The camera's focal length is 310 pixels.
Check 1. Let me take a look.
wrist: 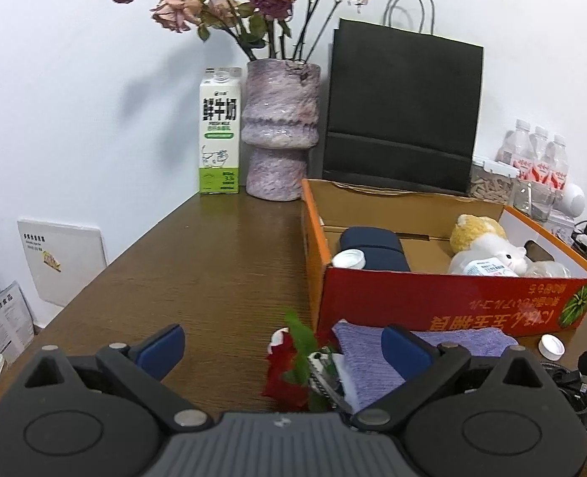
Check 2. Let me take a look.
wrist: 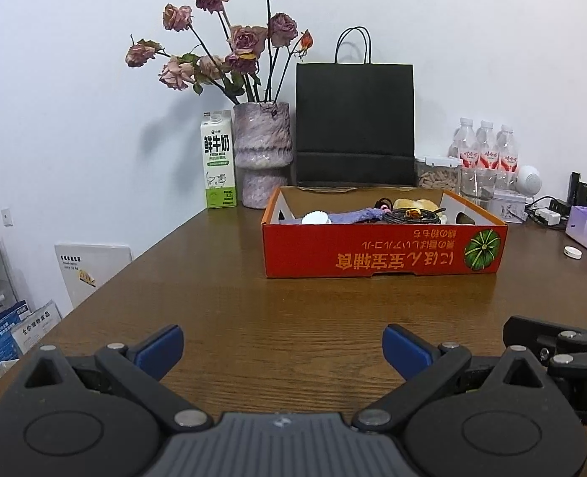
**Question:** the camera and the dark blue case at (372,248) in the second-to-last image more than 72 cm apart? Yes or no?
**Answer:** no

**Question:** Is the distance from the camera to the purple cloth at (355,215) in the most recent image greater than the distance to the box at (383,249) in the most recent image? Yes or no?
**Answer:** yes

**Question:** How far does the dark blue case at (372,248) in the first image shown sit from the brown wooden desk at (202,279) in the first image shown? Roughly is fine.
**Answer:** 18 cm

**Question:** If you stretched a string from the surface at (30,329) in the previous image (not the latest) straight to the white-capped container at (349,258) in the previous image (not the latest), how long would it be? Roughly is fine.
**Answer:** 143 cm

